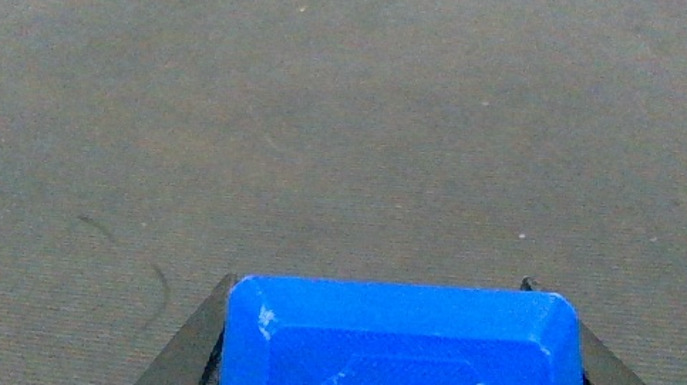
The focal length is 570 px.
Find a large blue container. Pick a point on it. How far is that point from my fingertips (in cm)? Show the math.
Where the fingertips would meet: at (383, 277), depth ≈ 10.0 cm
Large blue container: at (352, 377), depth ≈ 6.6 cm
Ahead = object depth − fingertip depth = 6.6 − 10.0 = -3.4 cm
Right of the fingertips ≈ -0.7 cm
Down from the fingertips ≈ 0.4 cm
Distance = √(ahead² + right² + down²) = √((-3.4)² + (-0.7)² + 0.4²) = 3.5 cm
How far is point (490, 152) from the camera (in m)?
0.35
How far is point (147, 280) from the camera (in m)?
0.32
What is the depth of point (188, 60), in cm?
45.1
